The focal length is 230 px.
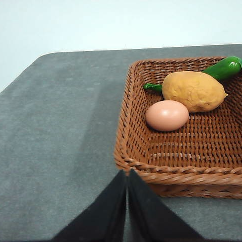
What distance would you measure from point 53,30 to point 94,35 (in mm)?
118

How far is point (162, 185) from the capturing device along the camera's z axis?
0.700 ft

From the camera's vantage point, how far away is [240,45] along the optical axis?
26.00 inches

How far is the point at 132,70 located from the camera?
391 mm

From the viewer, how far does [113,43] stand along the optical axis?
2.254ft

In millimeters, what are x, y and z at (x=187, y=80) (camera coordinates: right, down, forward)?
(97, -58, 330)

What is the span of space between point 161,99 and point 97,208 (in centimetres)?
33.0

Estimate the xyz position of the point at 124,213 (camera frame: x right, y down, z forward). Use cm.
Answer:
(0.2, 4.5, 11.0)

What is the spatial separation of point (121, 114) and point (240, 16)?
56.1cm

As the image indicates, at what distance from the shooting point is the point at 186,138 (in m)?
0.308

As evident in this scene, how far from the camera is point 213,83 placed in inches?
12.84

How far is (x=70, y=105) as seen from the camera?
0.427 metres

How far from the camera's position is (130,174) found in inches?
4.54

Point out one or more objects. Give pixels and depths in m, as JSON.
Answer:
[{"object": "egg", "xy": [166, 115], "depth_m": 0.299}, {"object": "wicker basket", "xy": [204, 173], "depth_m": 0.191}, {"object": "potato", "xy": [193, 90], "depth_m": 0.323}, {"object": "green pepper", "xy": [223, 68], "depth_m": 0.362}]

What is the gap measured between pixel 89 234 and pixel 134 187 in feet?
0.114

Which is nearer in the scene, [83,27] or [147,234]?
[147,234]

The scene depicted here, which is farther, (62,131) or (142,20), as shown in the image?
(142,20)

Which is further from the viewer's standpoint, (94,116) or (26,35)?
(26,35)
